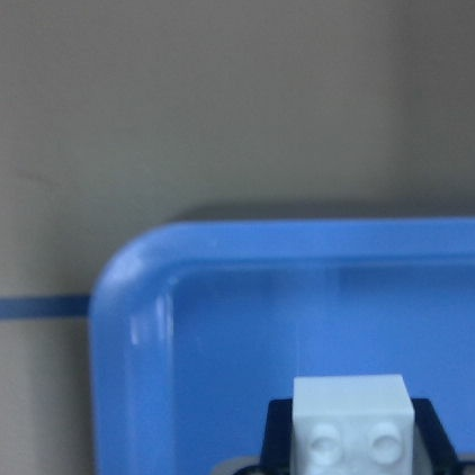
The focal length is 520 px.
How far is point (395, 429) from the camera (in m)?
0.14
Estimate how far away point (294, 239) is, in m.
0.19
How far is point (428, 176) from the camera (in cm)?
22.9
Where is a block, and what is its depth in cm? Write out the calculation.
Pixel: (351, 458)
Edge pixels: (293, 443), (412, 443)
Size in pixels = 412 − 293 = 119 px
True size ≈ 3.2 cm
Depth = focal length × true size / size in pixels = 520 × 3.2 / 119 = 14.0 cm
